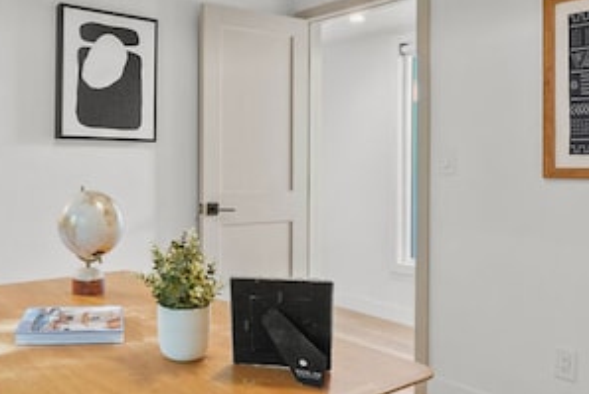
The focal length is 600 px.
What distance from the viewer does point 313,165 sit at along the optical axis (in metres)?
3.86

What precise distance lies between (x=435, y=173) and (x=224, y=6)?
1.43m

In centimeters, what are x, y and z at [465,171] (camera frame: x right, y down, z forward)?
(78, -13, 311)

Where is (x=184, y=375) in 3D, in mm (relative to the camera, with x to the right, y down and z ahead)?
(-226, 357, 1210)

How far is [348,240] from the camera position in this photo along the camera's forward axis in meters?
5.14

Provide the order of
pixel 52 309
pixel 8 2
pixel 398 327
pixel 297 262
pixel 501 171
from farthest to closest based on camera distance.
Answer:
pixel 398 327, pixel 297 262, pixel 501 171, pixel 8 2, pixel 52 309

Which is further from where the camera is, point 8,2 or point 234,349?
point 8,2

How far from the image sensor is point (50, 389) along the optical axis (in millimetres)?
1073

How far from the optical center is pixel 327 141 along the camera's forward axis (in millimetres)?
5223

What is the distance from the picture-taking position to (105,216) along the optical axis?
1.71 meters

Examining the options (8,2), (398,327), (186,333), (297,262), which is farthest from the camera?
(398,327)

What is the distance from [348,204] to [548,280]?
237 cm

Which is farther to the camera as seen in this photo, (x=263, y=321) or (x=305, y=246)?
(x=305, y=246)

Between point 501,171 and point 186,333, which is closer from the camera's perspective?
point 186,333

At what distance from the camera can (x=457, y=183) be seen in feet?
10.3

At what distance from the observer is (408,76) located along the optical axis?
478 centimetres

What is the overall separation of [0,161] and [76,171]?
385 mm

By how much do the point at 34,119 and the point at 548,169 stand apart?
229 centimetres

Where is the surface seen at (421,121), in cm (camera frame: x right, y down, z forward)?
(61, -39, 322)

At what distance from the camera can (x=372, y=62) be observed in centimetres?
488

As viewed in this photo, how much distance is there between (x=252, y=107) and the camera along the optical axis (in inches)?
138

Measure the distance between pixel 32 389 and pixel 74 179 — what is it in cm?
189

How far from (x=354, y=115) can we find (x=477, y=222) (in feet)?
6.96
